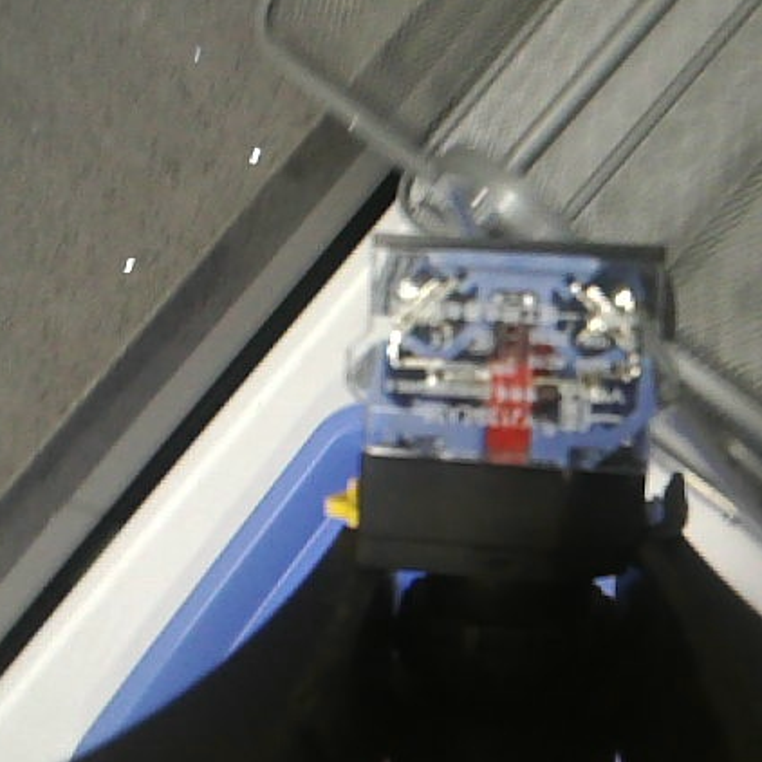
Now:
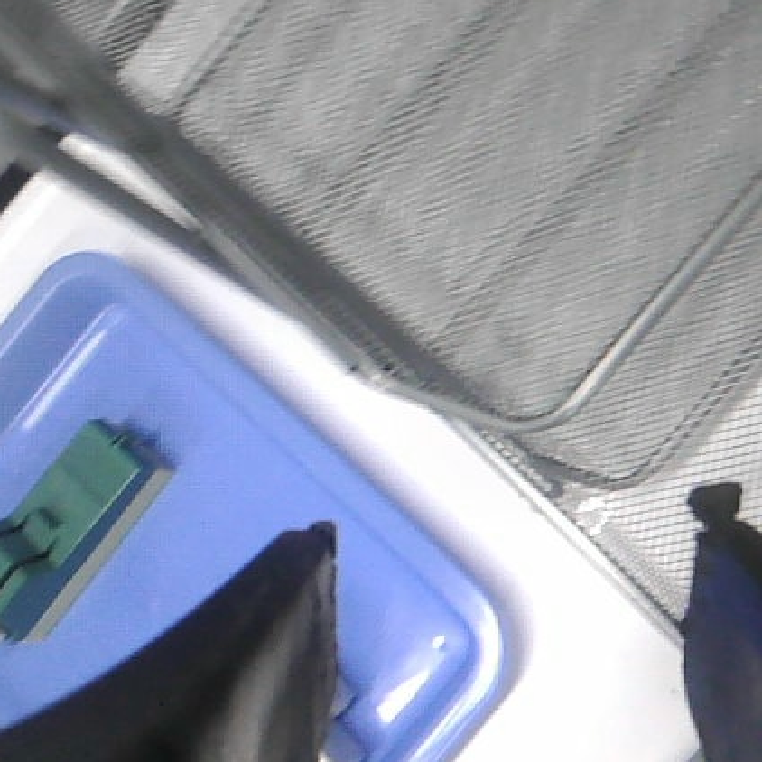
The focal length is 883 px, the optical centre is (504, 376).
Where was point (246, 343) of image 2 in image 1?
hidden
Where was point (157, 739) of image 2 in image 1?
on the gripper
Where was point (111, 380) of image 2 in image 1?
hidden
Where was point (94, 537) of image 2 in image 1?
hidden
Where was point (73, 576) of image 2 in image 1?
hidden
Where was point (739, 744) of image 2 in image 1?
on the gripper
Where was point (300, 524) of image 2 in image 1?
hidden
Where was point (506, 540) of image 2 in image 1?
out of view
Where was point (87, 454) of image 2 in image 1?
hidden
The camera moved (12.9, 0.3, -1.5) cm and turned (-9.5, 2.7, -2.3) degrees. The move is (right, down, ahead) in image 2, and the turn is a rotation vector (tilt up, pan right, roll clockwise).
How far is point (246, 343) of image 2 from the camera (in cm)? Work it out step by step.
Same point in image 1: hidden, so can't triangulate
Estimated depth ~ 48.1 cm
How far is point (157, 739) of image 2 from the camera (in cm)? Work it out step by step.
Same point in image 1: it moves with the camera, so can't triangulate
Estimated depth ~ 6.8 cm
